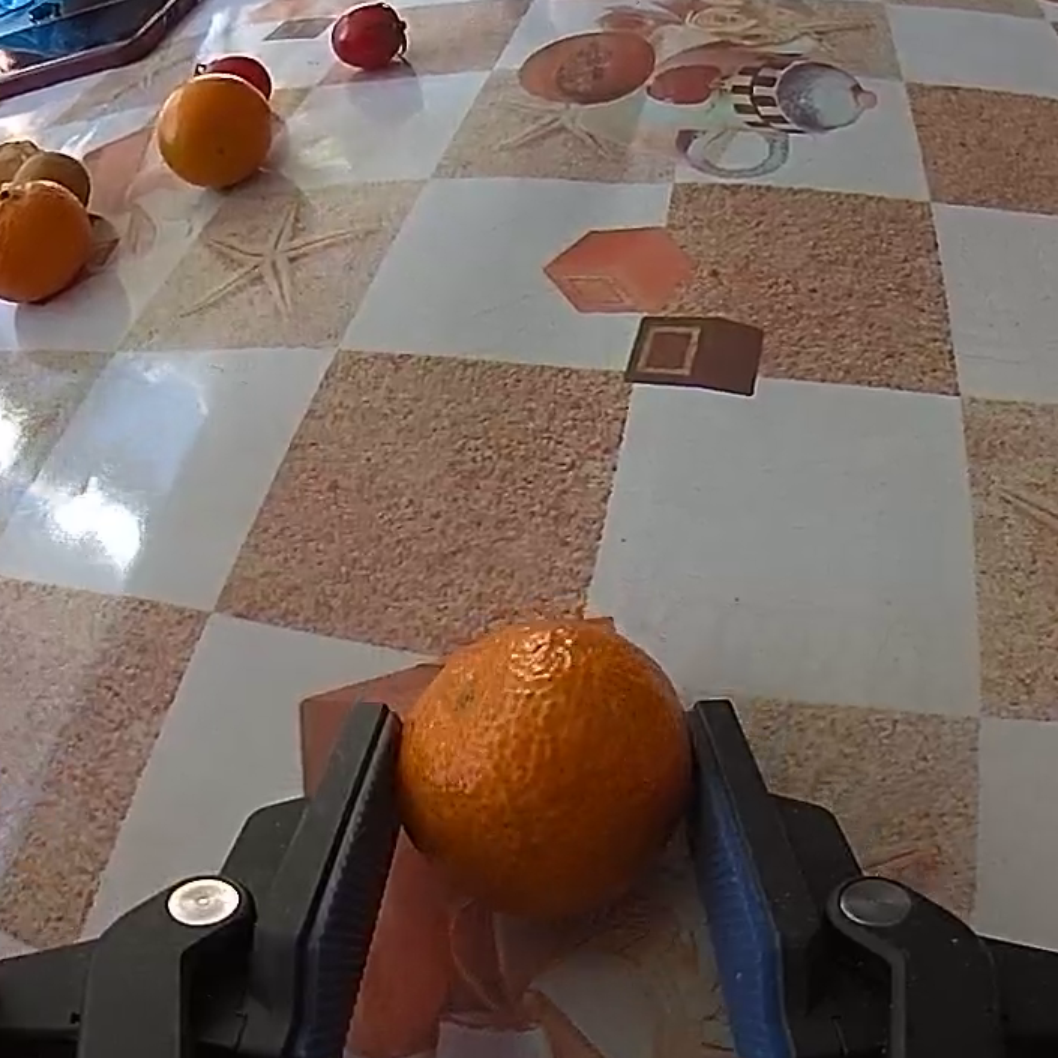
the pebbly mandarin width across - 3.4 cm
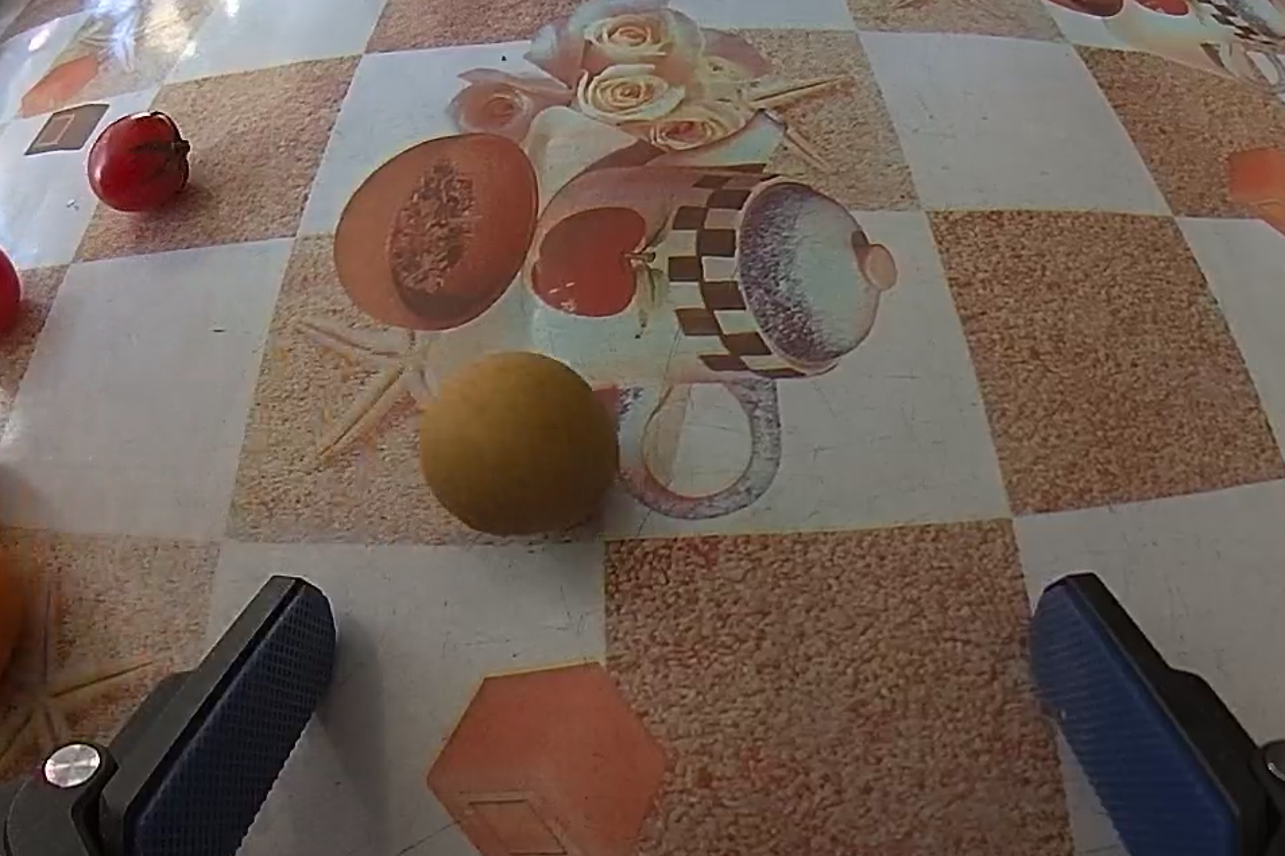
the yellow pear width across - 2.7 cm
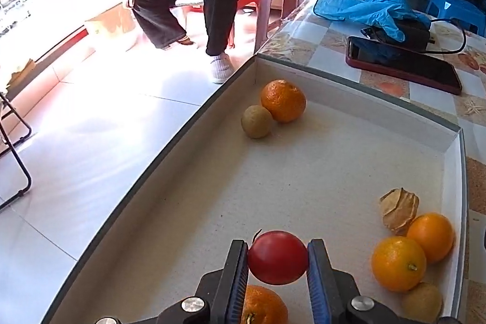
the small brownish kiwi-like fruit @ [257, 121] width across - 2.5 cm
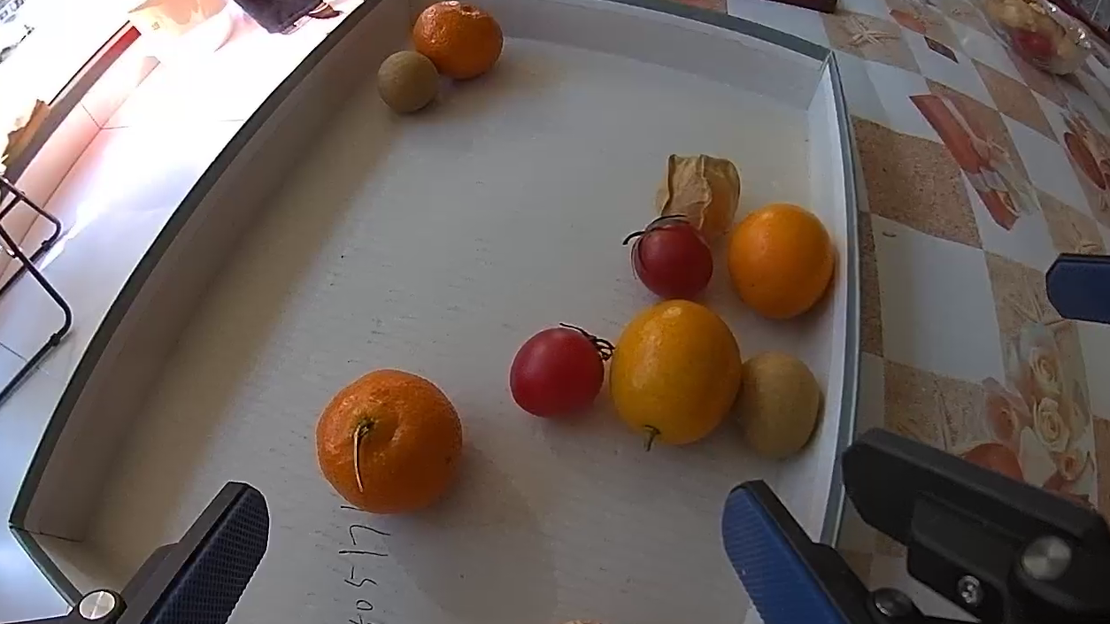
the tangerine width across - 3.5 cm
